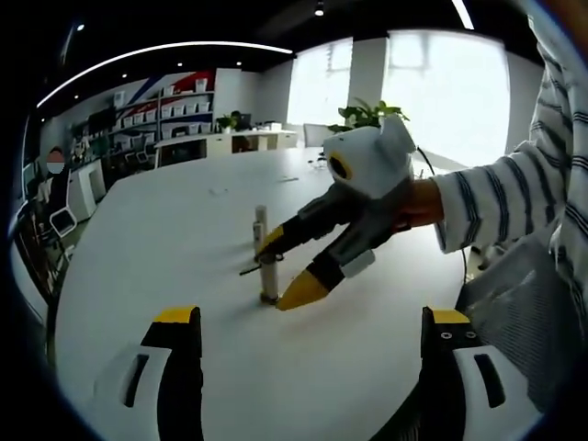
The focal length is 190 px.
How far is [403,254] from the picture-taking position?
330mm

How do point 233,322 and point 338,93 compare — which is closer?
point 233,322

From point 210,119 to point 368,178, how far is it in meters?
5.431

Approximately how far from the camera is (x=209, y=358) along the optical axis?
0.472ft

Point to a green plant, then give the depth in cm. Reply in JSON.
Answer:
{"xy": [367, 115], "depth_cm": 78.6}

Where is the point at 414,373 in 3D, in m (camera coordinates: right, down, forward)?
(0.116, 0.162, 0.140)

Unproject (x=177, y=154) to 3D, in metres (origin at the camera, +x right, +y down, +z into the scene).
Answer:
(-3.253, -1.747, 3.837)

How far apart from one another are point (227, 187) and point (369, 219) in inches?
19.11

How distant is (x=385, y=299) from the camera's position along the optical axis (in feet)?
0.784

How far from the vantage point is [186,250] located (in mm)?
283

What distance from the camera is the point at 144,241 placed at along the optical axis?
28.1cm

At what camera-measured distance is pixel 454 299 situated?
0.230 meters

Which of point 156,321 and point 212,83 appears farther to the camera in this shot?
point 212,83

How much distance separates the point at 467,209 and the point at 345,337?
19.1cm

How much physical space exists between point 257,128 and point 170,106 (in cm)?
280.1

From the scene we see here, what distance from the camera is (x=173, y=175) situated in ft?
2.121

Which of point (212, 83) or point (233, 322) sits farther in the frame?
point (212, 83)

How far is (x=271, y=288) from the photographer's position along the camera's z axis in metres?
0.210
